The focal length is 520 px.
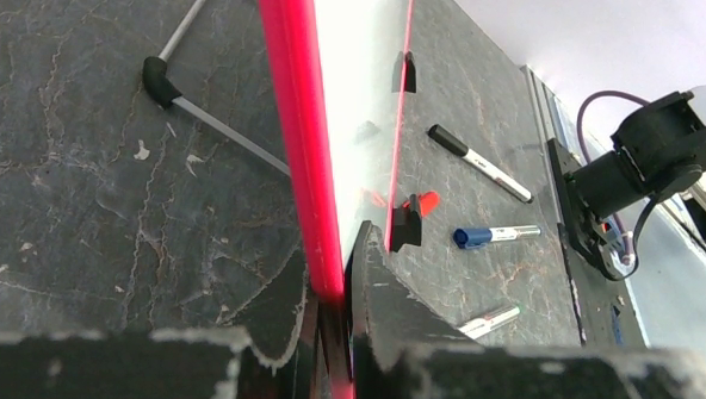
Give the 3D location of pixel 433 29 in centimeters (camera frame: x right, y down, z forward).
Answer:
(9.4, -20.0, 59.8)

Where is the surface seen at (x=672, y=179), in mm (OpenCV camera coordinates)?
(324, -21, 527)

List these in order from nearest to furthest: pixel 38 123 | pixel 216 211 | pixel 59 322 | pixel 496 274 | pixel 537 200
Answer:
pixel 59 322 < pixel 38 123 < pixel 216 211 < pixel 496 274 < pixel 537 200

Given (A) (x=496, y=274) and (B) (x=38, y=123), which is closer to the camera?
(B) (x=38, y=123)

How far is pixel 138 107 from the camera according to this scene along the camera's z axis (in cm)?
23.1

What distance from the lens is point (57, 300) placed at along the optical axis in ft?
0.551

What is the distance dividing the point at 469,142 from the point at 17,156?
1.262ft

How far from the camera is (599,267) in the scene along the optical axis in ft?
1.790

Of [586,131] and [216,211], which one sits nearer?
[216,211]

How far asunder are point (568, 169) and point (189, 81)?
513 millimetres

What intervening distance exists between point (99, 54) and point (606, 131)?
0.862 m

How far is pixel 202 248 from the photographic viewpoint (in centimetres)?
21.8

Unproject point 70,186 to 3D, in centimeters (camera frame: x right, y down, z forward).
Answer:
(-10.6, -0.5, 19.0)

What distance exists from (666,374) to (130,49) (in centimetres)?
26.2

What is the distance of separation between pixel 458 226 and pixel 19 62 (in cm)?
28.9

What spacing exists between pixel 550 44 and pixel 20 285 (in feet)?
2.665

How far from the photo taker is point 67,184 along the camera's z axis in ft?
0.622

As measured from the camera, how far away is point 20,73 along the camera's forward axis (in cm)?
19.8

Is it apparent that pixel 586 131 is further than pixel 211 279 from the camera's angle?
Yes

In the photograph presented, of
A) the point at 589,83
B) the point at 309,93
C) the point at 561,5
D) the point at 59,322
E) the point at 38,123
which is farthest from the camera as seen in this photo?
the point at 589,83

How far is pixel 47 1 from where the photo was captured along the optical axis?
0.225 m

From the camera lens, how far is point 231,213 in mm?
239

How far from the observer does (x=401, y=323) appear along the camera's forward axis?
83 mm
